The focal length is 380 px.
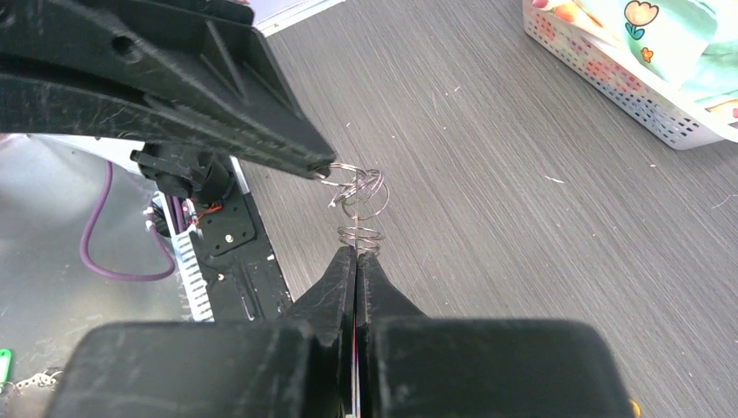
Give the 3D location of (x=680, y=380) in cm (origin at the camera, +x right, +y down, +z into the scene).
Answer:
(34.3, 18.0, 40.4)

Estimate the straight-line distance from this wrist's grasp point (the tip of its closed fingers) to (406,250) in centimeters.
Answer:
34.0

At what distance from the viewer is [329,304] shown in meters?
0.090

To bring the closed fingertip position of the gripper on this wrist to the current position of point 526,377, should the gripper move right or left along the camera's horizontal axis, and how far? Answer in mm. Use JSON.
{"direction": "right", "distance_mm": 17}

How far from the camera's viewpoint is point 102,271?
1.695ft

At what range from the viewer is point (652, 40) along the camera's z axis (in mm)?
402

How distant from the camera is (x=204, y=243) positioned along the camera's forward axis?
51.3cm

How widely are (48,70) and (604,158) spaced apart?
1.825 ft

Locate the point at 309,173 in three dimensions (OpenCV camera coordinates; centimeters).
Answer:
(-2.2, -1.6, 15.3)

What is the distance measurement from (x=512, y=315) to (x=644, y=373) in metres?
0.148

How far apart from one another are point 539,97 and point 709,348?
1.175ft

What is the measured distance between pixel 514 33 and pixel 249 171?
446 mm

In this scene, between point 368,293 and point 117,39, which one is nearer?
point 368,293

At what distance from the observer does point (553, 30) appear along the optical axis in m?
0.493

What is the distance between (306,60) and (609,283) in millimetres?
525

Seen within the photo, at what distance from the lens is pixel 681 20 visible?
0.378 meters

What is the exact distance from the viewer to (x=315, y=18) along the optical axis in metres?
0.619

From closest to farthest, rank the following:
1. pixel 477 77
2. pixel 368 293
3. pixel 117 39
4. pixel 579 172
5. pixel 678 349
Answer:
pixel 368 293 → pixel 117 39 → pixel 678 349 → pixel 579 172 → pixel 477 77

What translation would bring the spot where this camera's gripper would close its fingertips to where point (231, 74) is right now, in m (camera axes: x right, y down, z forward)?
(-0.051, -0.075, 0.004)

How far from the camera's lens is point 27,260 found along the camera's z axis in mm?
543

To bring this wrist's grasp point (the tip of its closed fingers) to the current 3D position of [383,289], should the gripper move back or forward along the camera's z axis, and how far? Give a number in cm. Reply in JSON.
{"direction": "back", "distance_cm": 4.8}

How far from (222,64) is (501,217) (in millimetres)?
407

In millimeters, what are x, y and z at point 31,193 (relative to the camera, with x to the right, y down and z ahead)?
(-518, -31, 580)

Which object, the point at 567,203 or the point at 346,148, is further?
the point at 346,148

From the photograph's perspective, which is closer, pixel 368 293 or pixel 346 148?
pixel 368 293

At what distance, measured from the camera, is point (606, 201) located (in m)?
0.472

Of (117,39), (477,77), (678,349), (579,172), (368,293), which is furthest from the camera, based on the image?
(477,77)
